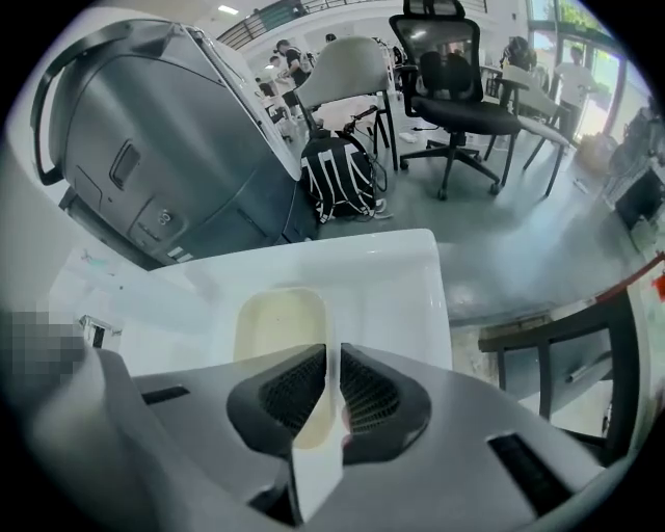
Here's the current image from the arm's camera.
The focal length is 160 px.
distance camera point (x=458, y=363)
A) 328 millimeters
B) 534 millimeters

B

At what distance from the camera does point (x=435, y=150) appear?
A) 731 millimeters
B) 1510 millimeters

A

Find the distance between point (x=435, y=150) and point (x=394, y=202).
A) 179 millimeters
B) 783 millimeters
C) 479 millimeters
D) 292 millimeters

C

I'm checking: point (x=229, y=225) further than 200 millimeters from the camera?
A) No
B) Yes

B

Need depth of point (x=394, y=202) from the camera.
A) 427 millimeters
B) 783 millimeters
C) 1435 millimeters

B

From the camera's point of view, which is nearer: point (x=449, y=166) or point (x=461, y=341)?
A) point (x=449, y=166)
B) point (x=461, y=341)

B

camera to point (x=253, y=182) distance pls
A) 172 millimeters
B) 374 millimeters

B

